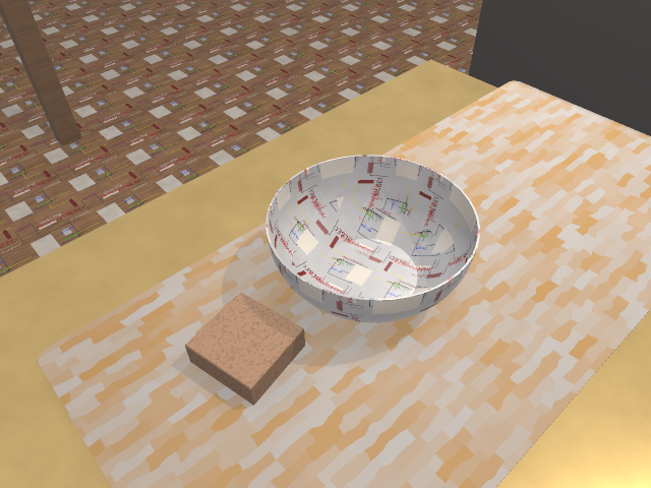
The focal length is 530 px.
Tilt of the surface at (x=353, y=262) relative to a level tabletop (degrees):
0 deg
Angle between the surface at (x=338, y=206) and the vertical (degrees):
38 deg
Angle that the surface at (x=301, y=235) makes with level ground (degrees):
48 deg
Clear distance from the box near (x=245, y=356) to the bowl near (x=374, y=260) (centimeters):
2cm
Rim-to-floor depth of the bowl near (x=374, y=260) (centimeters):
7cm
